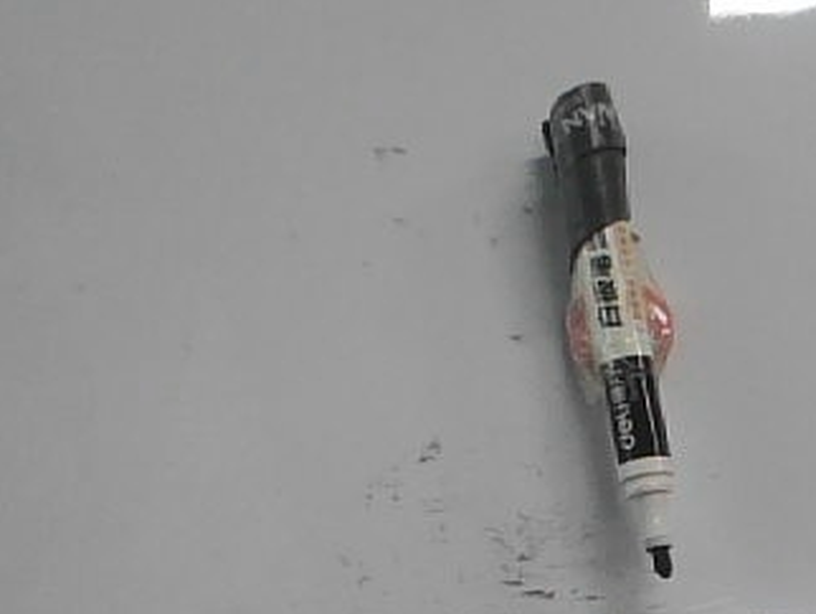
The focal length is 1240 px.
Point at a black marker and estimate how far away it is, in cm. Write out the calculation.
Pixel: (617, 305)
Endpoints: (587, 84), (648, 554)
Size in pixels = sqrt((648 - 587)^2 + (554 - 84)^2) = 474 px
Actual size ≈ 12.9 cm
Distance = focal length * actual size / size in pixels = 1240 * 12.9 / 474 = 33.7 cm
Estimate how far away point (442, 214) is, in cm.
36.4
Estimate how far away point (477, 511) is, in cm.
34.5
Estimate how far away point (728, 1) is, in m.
0.377
